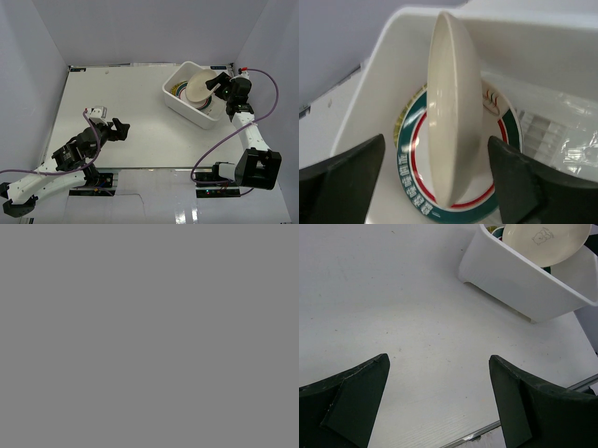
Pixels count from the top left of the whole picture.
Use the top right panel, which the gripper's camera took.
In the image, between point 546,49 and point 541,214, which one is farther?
point 546,49

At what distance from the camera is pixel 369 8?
49.0cm

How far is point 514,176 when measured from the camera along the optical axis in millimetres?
92

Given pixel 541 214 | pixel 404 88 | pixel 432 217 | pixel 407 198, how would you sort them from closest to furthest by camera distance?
pixel 541 214, pixel 432 217, pixel 407 198, pixel 404 88

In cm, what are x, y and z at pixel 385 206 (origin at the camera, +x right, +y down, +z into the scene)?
(-8.6, 12.9, 27.2)

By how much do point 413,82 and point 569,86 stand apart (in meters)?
0.23

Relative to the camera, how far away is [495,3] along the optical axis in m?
0.41

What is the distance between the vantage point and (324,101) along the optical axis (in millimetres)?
748

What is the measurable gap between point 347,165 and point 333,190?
1.4 centimetres

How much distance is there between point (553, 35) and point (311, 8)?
52.9 cm

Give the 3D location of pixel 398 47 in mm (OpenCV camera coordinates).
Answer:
(-79, -101, 321)

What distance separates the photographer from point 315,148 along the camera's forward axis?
70.4cm

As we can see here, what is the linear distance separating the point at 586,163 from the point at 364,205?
0.26 meters

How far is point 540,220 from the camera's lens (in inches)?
2.69

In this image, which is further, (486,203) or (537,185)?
(486,203)

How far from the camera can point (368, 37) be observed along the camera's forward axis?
57.9 cm

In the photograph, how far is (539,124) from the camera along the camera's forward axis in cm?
29.1

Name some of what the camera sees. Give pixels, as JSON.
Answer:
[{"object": "plate", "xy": [447, 93]}]
